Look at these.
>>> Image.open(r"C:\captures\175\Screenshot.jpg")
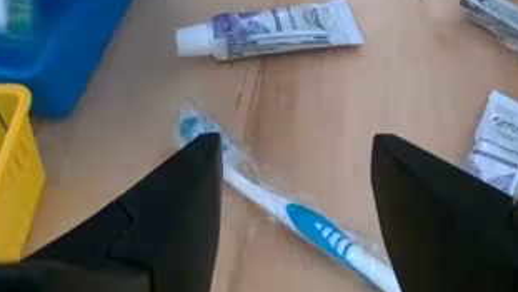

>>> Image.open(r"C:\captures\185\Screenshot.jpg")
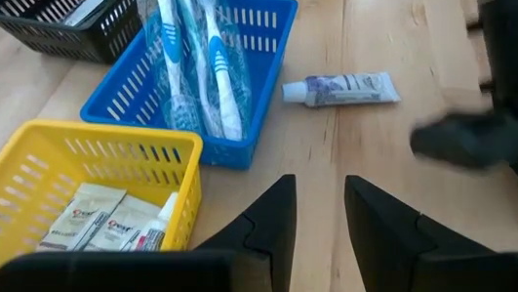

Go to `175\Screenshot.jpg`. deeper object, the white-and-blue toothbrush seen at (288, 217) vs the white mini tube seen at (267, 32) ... the white mini tube
